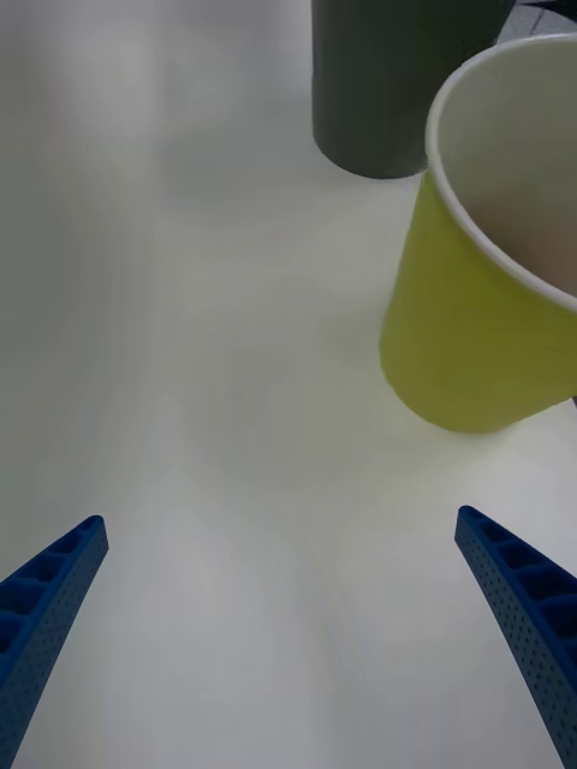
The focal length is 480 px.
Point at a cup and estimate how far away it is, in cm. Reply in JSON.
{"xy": [483, 305], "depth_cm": 25.0}
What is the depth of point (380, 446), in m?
0.421
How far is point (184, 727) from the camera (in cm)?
32.8
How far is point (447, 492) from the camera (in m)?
0.405
